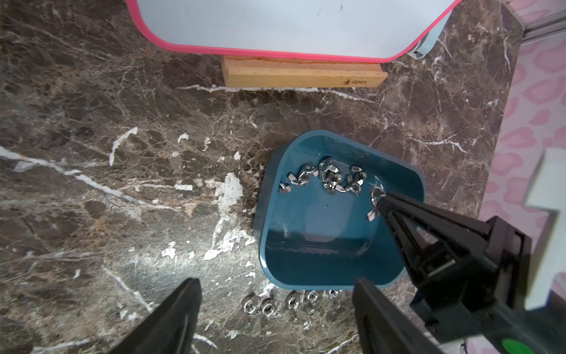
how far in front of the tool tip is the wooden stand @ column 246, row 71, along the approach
Ignoring sideways offset, the wooden stand @ column 246, row 71 is ahead of the fingertips along the gripper's axis by 5.1 in.

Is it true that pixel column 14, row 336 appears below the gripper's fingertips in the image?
Yes.

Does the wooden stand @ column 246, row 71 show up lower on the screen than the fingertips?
No.

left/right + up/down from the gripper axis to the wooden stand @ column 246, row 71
Aligning the claw with the wooden stand @ column 246, row 71 in the tool frame takes 1.0 in to the left and 3.4 in up.

